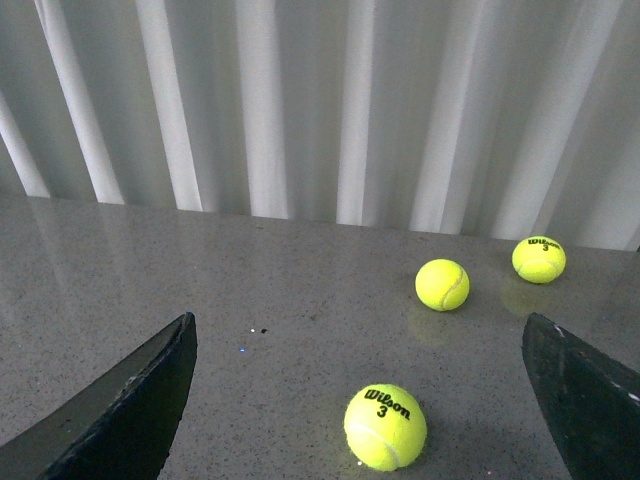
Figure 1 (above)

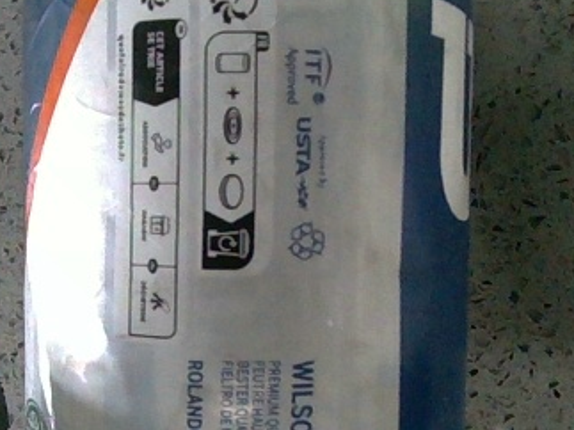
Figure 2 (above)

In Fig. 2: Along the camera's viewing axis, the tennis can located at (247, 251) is 8.4 centimetres out.
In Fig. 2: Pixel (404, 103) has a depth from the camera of 8.9 centimetres.
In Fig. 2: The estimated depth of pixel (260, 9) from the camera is 8.3 centimetres.
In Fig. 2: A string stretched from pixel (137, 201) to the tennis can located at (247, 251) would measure 1.5 centimetres.
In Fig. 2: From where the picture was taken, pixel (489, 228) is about 14.9 centimetres away.
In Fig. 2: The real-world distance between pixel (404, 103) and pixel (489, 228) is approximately 6.8 centimetres.
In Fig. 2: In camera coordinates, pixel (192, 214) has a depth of 8.3 centimetres.
